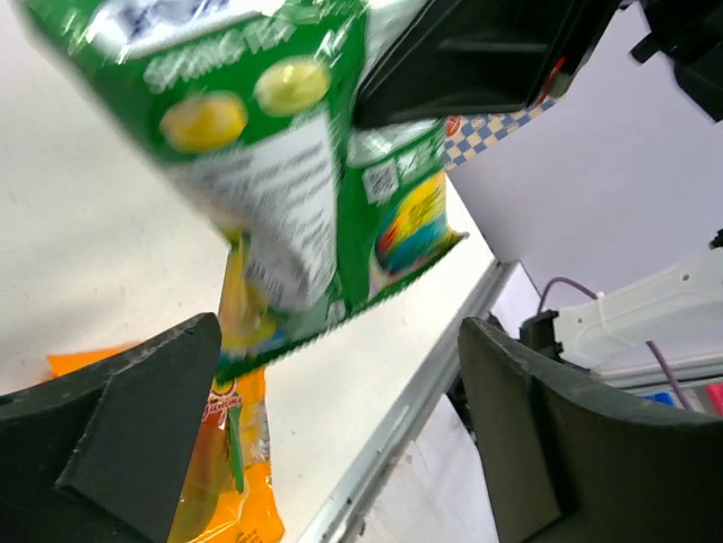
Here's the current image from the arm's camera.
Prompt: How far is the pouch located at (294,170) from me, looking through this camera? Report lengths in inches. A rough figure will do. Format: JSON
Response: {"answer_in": 5}

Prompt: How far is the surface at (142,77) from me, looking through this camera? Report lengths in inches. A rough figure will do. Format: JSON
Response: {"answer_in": 4}

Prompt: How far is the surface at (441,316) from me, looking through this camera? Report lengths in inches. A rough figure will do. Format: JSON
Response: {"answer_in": 25}

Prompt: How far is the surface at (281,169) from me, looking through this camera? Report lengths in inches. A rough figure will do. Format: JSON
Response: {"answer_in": 4}

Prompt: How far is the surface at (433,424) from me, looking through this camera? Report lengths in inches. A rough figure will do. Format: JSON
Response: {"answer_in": 21}

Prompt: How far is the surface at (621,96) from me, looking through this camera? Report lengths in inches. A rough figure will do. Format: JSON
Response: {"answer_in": 26}

